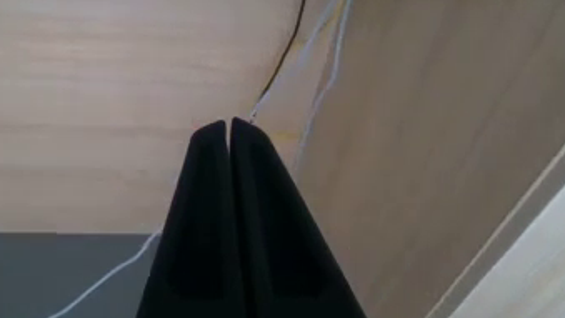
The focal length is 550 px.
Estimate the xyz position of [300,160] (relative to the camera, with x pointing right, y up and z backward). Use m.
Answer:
(0.033, -0.006, -1.044)

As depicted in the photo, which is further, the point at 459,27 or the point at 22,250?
the point at 22,250

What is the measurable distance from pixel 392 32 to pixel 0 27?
573mm

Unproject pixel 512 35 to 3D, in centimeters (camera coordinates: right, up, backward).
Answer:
(19.3, 10.4, -50.9)

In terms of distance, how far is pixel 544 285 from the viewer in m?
0.56

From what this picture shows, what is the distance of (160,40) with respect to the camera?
866mm

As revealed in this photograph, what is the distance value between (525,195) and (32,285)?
3.117 ft

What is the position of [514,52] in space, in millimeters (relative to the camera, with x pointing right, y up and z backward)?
(193, 89, -506)

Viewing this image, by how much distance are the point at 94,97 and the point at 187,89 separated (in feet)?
0.53

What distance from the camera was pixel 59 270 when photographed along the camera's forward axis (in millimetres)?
1113

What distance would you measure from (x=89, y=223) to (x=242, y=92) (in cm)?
47.6

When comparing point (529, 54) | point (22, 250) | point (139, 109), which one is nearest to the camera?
point (529, 54)

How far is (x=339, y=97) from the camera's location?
0.88 metres

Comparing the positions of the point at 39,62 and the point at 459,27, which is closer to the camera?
the point at 459,27

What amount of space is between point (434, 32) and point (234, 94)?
1.375ft

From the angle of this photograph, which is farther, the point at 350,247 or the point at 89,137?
the point at 89,137

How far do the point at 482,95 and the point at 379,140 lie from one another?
200 mm

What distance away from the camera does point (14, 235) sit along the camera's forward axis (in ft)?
3.74

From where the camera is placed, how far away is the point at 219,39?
2.898ft

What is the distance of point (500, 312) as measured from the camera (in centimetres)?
57.8

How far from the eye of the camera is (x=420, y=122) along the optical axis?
0.64m

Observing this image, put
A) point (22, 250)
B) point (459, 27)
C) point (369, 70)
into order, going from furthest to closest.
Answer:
point (22, 250) > point (369, 70) > point (459, 27)

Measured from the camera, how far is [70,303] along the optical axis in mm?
1073
